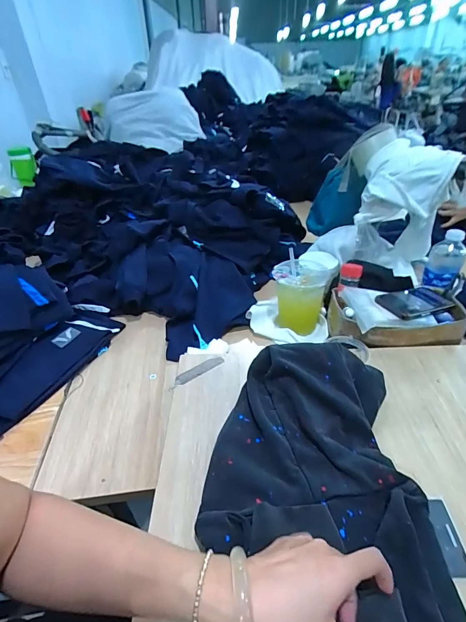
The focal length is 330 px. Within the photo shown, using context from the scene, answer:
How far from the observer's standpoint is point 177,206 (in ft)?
3.306

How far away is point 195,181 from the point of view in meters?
1.094

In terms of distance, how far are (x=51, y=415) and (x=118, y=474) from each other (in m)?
0.184

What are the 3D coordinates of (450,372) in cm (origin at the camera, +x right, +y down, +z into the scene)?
(38.0, 10.8, 57.9)

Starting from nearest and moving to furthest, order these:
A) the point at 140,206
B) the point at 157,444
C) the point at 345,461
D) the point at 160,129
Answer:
the point at 345,461, the point at 157,444, the point at 140,206, the point at 160,129

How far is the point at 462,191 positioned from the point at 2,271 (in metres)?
0.929

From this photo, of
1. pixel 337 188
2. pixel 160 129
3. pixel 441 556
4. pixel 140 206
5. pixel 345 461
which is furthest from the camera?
pixel 160 129

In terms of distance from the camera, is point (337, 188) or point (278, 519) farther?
point (337, 188)

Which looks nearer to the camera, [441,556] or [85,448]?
[441,556]

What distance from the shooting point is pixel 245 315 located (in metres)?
0.778

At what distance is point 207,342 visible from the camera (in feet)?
2.386

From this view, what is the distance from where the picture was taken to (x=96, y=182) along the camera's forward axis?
105.8 centimetres

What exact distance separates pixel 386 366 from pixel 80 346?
615mm

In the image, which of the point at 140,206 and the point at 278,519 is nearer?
the point at 278,519

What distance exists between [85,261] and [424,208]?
83.8cm

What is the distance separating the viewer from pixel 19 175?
5.357 feet

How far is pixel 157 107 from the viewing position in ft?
5.776

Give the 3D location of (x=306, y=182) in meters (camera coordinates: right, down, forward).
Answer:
(0.303, -0.529, 1.364)

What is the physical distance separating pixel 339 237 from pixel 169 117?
146.3 centimetres

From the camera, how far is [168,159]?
3.768 ft

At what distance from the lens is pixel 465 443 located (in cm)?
47.2

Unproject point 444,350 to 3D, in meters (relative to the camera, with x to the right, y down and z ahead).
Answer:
(0.398, 0.073, 0.624)

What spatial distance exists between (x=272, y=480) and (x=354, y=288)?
40.7 centimetres
